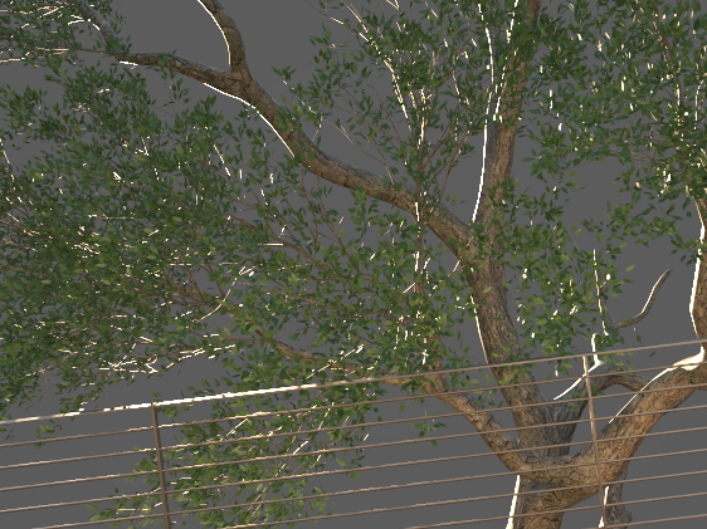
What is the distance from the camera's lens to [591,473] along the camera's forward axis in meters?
10.9

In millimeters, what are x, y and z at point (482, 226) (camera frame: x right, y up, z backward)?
(846, 247, -7248)

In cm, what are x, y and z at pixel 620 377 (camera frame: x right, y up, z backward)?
(321, -137, -1316)

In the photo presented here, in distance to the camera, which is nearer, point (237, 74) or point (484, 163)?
point (237, 74)

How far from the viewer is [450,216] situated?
1224cm

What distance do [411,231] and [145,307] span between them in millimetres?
3163

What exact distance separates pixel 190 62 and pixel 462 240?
11.3ft

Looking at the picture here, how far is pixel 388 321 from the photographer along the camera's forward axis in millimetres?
7050

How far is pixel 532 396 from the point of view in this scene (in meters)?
12.2

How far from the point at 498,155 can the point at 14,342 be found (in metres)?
5.58

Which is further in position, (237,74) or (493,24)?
(237,74)

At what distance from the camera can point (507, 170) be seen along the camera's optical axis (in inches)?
481

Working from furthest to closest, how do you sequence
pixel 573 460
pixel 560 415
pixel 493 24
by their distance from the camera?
pixel 560 415, pixel 573 460, pixel 493 24

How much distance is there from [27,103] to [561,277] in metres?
4.79

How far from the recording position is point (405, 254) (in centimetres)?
757

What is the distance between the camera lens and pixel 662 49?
7393mm

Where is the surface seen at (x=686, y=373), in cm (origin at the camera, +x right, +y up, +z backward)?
(309, -102, -1011)

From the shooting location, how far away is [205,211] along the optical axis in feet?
25.5

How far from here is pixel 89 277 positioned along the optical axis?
30.4 ft

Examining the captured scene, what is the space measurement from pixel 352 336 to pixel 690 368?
13.4 feet

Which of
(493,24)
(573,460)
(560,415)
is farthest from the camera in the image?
(560,415)

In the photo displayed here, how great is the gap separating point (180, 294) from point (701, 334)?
15.0 feet
